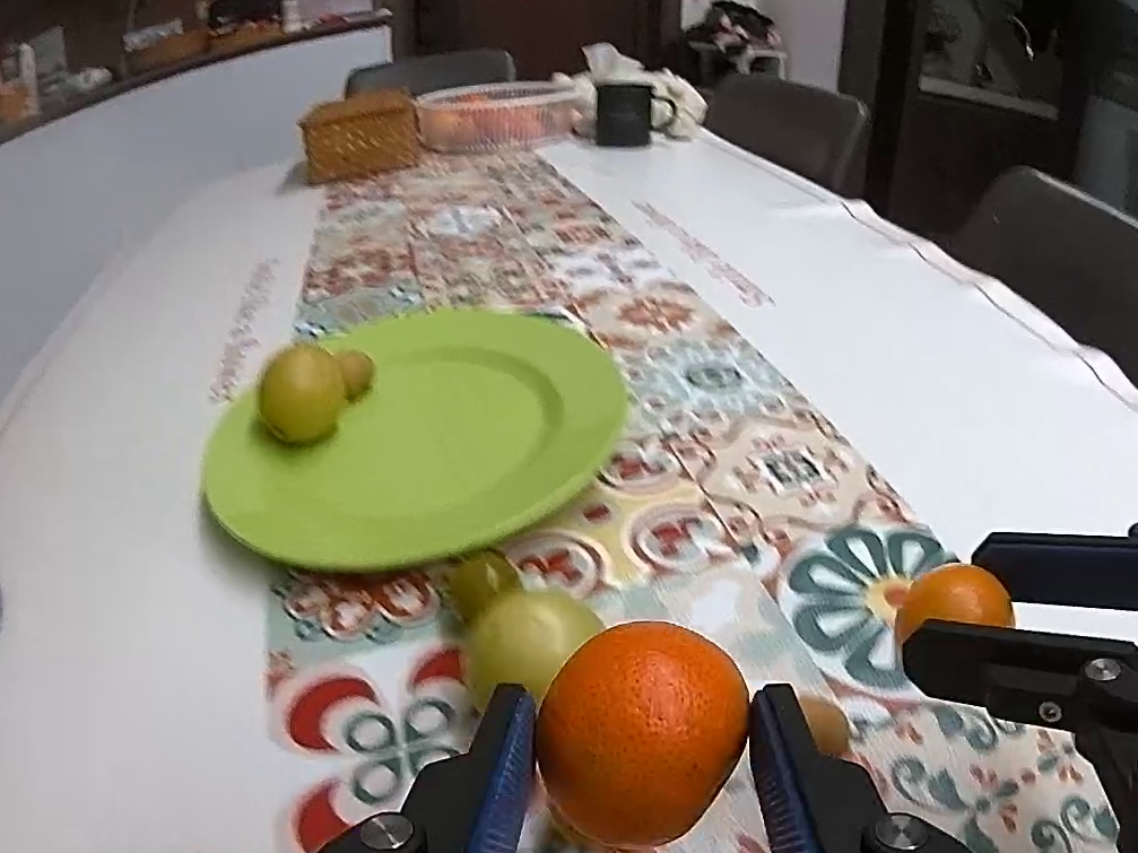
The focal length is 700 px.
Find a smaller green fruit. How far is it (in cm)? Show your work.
Position in the image: (483, 576)
Opposite edges: (452, 604), (508, 561)
Size in the image = sqrt((508 - 452)**2 + (604 - 561)**2) = 71 px
True size ~ 2.5 cm
Depth = focal length * true size / size in the image = 700 * 2.5 / 71 = 24.6 cm
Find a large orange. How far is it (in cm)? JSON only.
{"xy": [646, 714], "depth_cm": 10.7}
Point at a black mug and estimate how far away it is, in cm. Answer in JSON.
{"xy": [622, 107], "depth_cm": 83.2}
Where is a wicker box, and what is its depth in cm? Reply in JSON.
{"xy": [357, 138], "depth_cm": 75.3}
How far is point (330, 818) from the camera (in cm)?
19.2
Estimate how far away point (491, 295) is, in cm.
47.2
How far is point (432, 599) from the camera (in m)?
0.262
